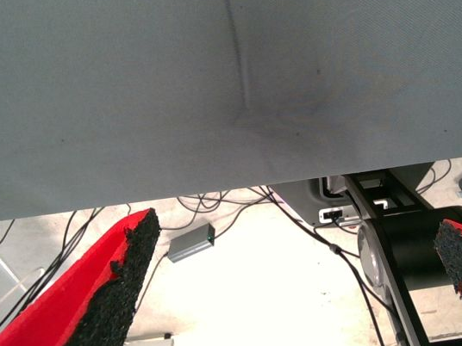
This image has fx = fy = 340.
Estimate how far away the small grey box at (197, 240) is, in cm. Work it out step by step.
Actual size ≈ 22.0 cm
Edge pixels: (168, 253), (214, 233)
Apparent size = √((214 − 168)² + (253 − 233)²) = 50 px
Depth = focal length × actual size ÷ apparent size = 340 × 22.0 ÷ 50 = 149.6 cm
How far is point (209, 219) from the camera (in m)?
1.443
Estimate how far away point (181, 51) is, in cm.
19.4
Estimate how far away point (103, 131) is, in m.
0.217
